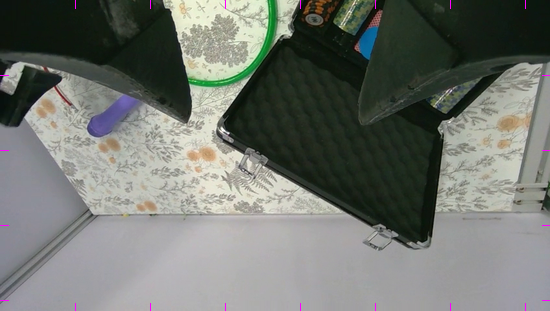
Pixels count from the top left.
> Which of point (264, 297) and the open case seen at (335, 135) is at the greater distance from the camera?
point (264, 297)
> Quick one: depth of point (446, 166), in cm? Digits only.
51.4
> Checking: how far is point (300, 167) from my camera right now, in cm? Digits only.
33.9
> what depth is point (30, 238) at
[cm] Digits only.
74.9
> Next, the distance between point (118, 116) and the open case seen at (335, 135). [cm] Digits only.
48.6
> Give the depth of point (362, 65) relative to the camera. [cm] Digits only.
42.7
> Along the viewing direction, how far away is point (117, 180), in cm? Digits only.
77.2
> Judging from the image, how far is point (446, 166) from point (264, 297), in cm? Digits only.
41.5
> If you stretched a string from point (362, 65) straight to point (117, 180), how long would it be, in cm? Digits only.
70.1
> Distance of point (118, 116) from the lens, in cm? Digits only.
61.0
